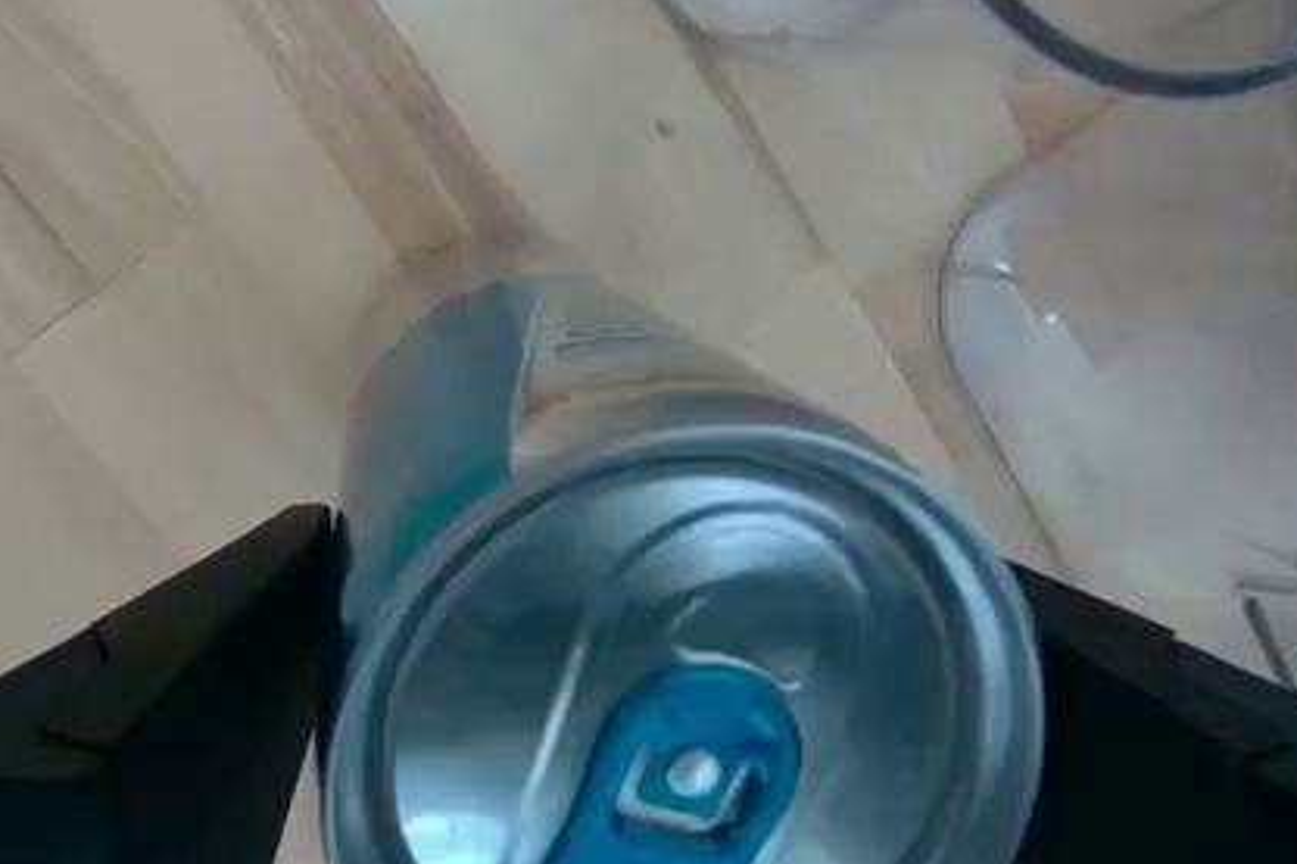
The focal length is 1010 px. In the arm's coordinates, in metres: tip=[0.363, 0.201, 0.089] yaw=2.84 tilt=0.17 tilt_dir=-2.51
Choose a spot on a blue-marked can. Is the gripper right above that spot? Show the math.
Blue-marked can: at (693, 715)
Going straight down, the gripper lands at: (599, 533)
Gap right in the picture ≈ -0.001 m
Gap up in the picture ≈ 0.003 m
Picture right, in the arm's axes = (cos(yaw), sin(yaw)) = (cos(2.84), sin(2.84)) = (-0.955, 0.297)
Picture up, in the arm's axes = (-sin(yaw), cos(yaw)) = (-0.297, -0.955)
Move = gap right · picture right + gap up · picture up = -0.001 · (-0.955, 0.297) + 0.003 · (-0.297, -0.955) = (0.000, -0.003) m
Target = tip + move = (0.363, 0.201) + (0.000, -0.003) = (0.363, 0.198) m
Length of the move = √(0.000² + (-0.003)²) = 0.003 m
Lined up (within 0.02 m)? 0.003 < 0.02, so yes
